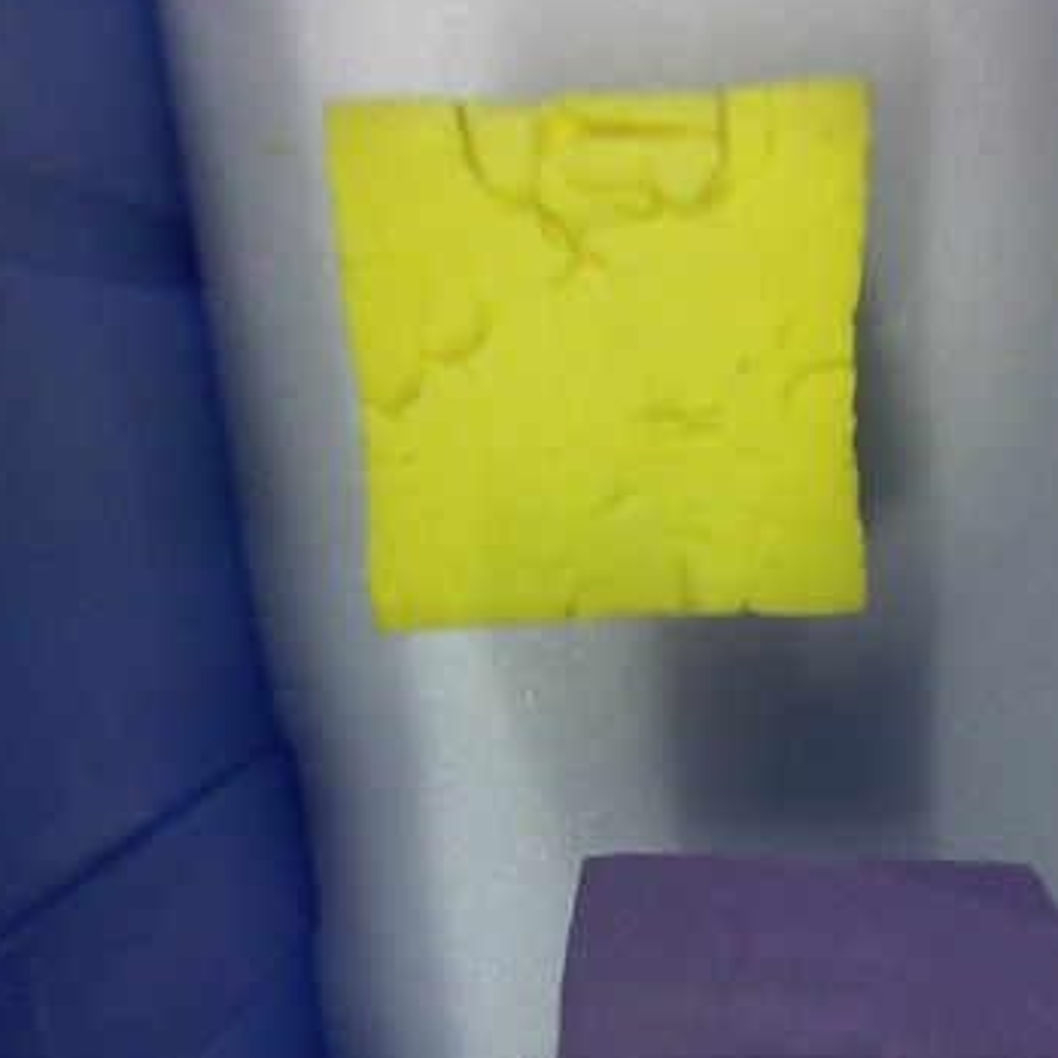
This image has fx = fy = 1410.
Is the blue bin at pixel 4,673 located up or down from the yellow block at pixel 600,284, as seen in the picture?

Down

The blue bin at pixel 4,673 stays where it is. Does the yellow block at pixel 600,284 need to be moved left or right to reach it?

Left

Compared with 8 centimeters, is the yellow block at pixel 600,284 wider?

No

